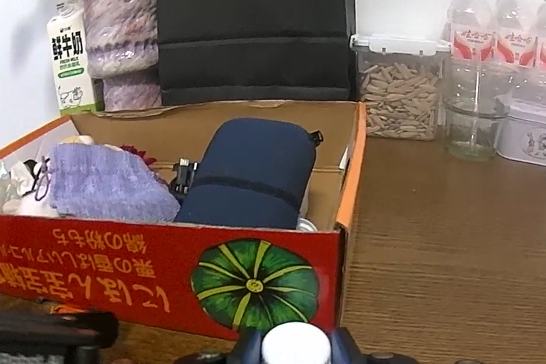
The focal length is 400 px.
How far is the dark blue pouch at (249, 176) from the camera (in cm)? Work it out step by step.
Physical span ≈ 6.9 cm
Endpoints: (199, 162), (304, 193)
Span in pixels = sqrt((304 - 199)^2 + (193 - 162)^2) = 109 px
Depth = focal length * physical span / span in pixels = 400 * 6.9 / 109 = 25.3 cm
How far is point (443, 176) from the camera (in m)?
0.386
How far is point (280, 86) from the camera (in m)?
0.476
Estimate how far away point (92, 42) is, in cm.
47.7
